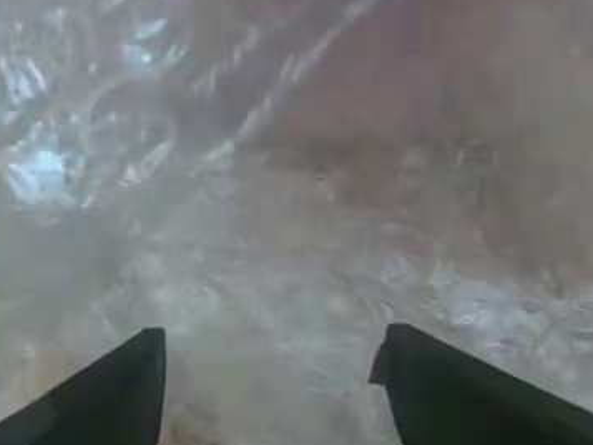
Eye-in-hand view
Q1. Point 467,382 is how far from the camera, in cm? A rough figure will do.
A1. The z-distance from the camera to point 467,382 is 8 cm.

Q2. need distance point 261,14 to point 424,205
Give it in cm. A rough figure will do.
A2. Measured in 3D, the distance from point 261,14 to point 424,205 is 8 cm.

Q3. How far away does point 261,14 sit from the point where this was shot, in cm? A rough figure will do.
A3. The distance from the camera to point 261,14 is 17 cm.

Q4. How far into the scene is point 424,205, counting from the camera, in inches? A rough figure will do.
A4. From the viewpoint of this photo, point 424,205 is 6 in away.

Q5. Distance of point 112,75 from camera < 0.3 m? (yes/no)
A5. yes

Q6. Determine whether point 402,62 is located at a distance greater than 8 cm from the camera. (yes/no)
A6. yes

